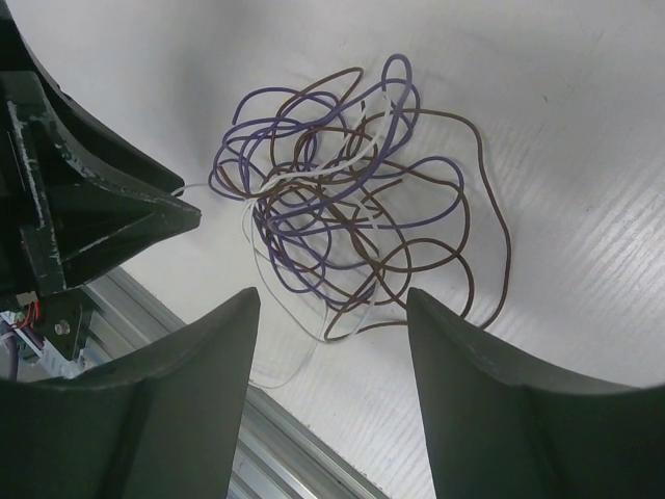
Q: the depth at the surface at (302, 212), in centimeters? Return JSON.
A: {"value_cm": 22.9}
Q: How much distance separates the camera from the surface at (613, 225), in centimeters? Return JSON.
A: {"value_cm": 16.3}
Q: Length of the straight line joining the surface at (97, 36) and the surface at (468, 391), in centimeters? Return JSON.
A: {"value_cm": 34.2}
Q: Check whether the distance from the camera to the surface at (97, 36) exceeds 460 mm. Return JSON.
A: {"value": false}
